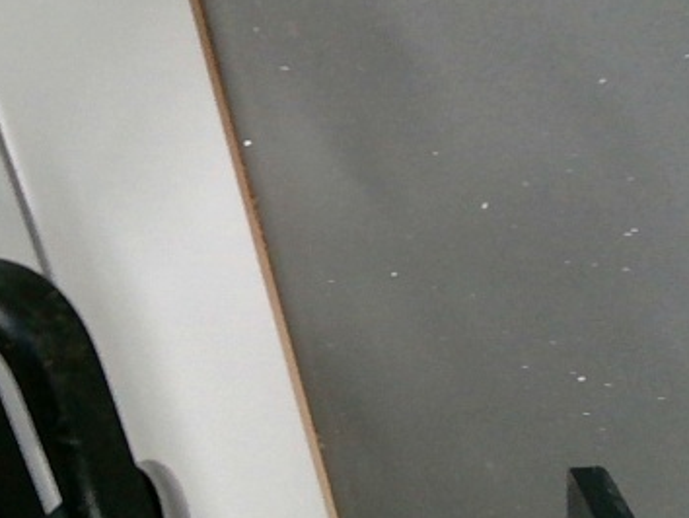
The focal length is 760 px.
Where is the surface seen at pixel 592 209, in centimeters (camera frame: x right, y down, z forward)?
(8.3, -1.7, 24.8)

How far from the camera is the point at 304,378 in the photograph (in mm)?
300

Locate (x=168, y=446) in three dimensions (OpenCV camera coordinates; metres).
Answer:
(-0.046, 0.050, 0.205)

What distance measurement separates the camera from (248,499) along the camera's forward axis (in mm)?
243

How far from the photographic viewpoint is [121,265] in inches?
7.71

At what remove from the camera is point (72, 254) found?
7.03 inches

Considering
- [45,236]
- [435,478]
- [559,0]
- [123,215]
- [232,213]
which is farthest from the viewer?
[435,478]

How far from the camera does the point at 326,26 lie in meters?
0.252

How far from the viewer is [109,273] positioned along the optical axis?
190 mm

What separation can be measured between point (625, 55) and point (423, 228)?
0.291 ft

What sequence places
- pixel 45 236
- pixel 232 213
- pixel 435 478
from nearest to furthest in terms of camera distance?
pixel 45 236 < pixel 232 213 < pixel 435 478

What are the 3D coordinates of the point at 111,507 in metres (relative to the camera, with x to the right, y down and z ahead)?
(-0.040, 0.043, 0.135)

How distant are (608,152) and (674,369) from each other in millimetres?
81

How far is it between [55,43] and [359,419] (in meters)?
0.180

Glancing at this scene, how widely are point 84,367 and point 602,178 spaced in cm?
17.6

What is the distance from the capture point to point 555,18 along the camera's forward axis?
23.1 cm

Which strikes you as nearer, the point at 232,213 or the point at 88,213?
the point at 88,213

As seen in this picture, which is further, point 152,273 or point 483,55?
point 483,55

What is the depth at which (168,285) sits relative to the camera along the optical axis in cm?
21.5

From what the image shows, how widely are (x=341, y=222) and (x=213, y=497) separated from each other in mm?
103

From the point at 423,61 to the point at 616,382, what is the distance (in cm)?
13.3

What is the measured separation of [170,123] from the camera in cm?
22.8

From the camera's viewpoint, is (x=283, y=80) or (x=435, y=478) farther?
(x=435, y=478)
